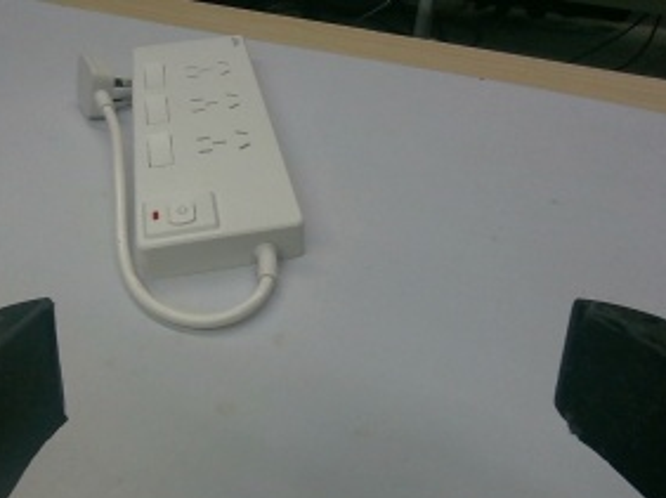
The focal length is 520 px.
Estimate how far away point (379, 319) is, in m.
0.25
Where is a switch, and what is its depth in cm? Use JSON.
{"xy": [161, 142], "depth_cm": 30.7}
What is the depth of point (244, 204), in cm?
27.0
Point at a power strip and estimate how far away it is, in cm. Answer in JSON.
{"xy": [216, 204], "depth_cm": 27.1}
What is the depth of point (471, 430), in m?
0.21
